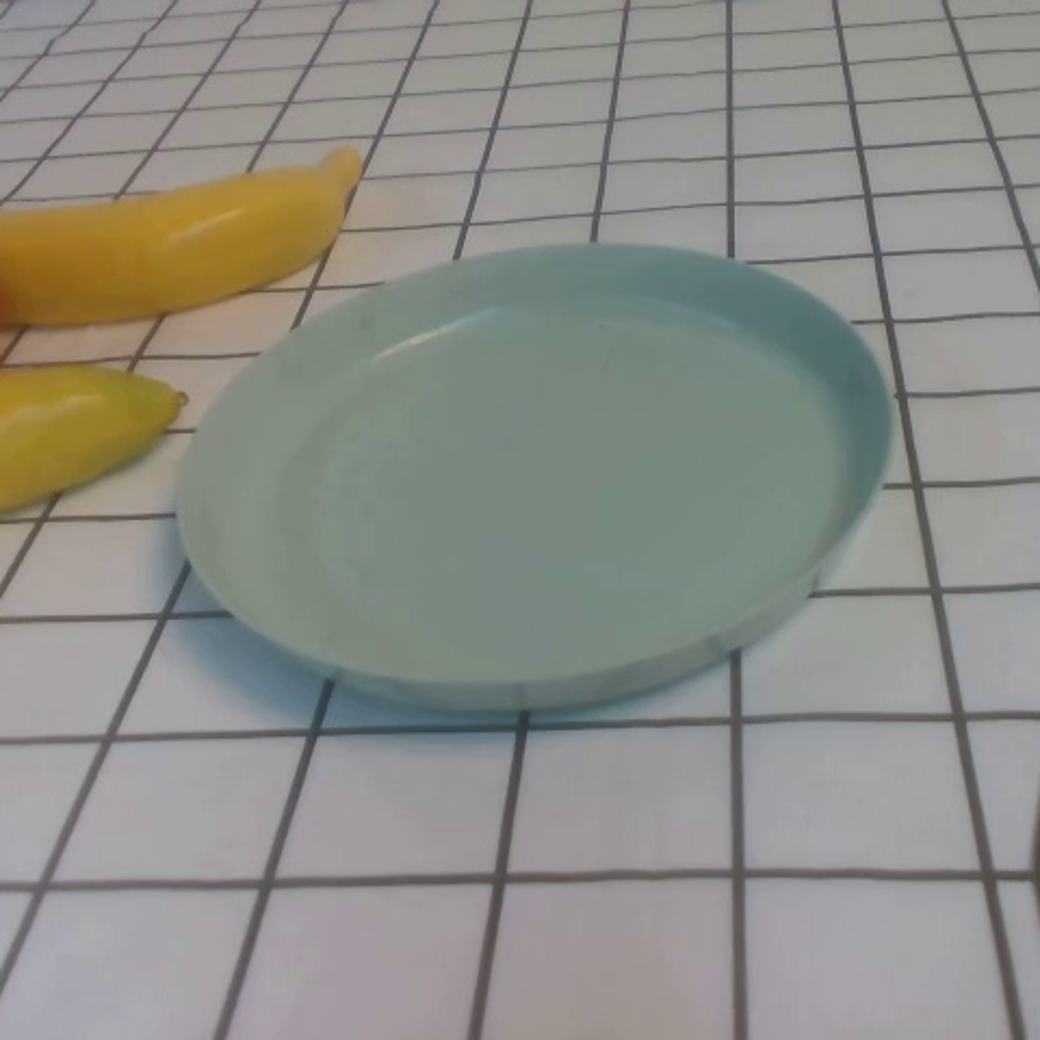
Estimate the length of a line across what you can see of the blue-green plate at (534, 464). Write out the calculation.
Physical span ≈ 18.8 cm
Edge pixels: (178, 477), (885, 477)
Apparent span = 885 - 178 = 707 px
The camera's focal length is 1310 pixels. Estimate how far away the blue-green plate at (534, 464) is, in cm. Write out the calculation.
Distance from the camera = focal length × physical span / apparent span = 1310 × 18.8 / 707 = 34.8 cm
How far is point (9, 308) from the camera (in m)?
0.45
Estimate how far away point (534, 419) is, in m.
0.39
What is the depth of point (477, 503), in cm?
36.4
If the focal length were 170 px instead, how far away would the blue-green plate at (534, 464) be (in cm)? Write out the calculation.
Distance from the camera = focal length × physical span / apparent span = 170 × 18.8 / 707 = 4.5 cm
